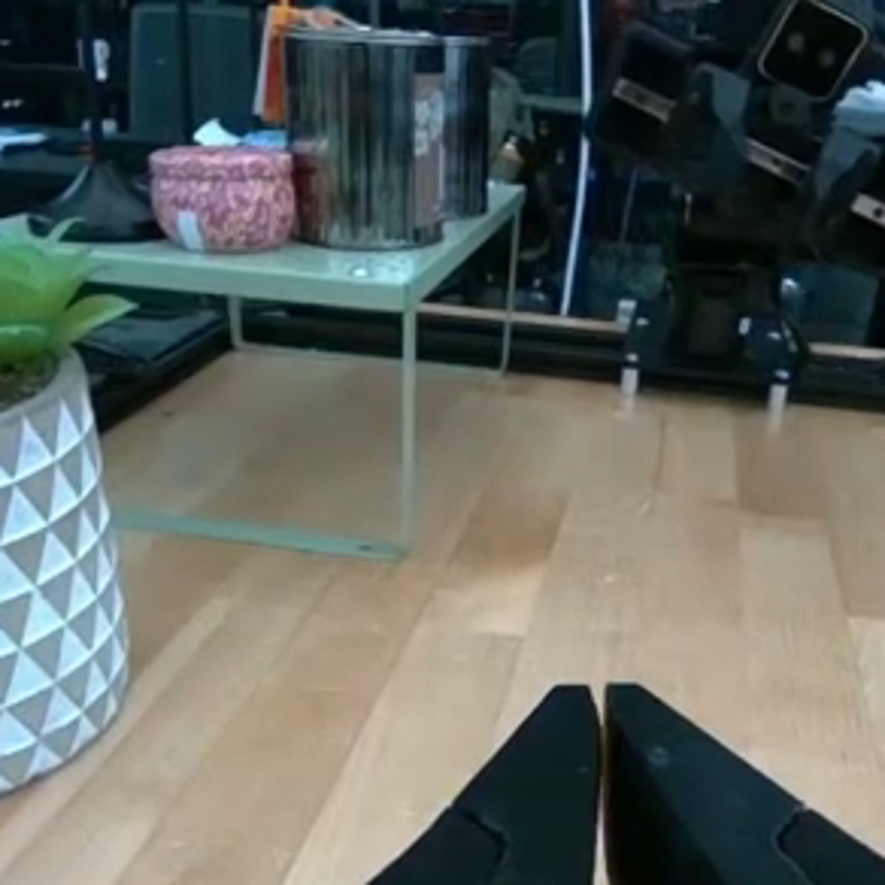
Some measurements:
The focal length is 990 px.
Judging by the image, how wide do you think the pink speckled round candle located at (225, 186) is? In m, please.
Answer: 0.041 m
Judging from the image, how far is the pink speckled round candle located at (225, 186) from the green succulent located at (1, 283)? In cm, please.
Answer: 16.4 cm
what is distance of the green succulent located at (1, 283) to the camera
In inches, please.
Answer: 10.8 in
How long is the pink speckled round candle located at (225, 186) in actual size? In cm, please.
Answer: 6.2 cm
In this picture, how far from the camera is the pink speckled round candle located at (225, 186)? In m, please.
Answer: 0.415 m
